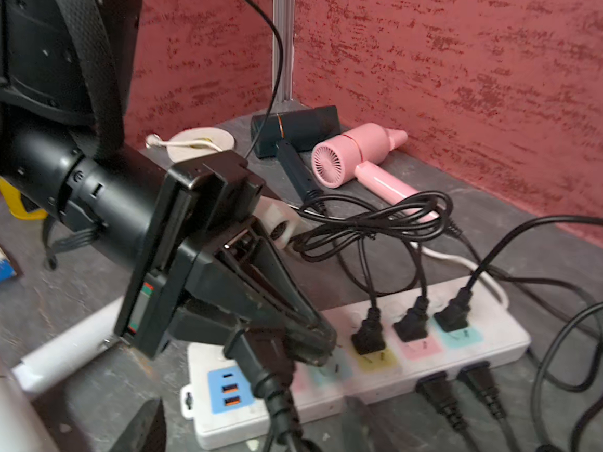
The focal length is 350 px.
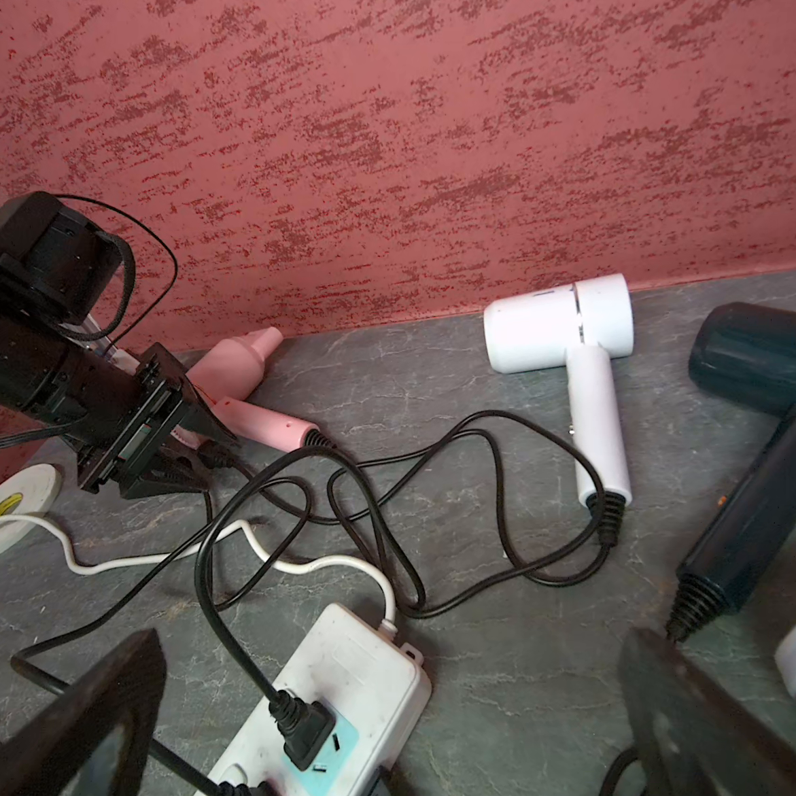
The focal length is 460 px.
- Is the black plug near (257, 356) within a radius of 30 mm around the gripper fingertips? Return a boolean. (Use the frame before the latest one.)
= false
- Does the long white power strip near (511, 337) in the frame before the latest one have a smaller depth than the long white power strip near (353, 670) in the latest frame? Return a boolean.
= false
